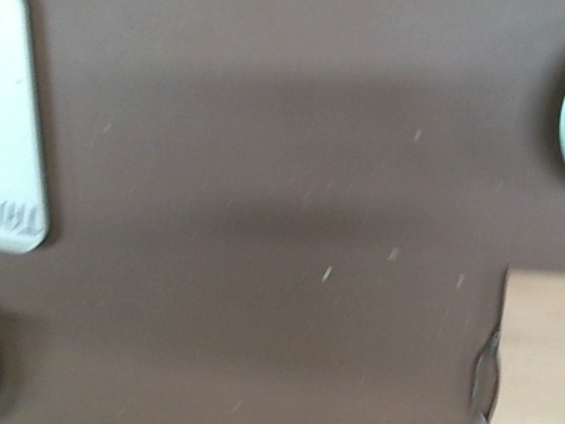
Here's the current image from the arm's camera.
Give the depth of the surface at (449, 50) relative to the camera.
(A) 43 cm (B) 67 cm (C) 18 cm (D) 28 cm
A
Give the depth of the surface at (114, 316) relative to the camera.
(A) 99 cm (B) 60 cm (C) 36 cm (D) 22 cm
B
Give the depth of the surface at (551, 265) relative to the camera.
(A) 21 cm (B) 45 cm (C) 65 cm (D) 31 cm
B
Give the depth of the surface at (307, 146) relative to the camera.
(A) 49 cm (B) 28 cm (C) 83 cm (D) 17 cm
A
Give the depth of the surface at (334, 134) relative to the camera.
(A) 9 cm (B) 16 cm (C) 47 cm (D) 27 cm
C
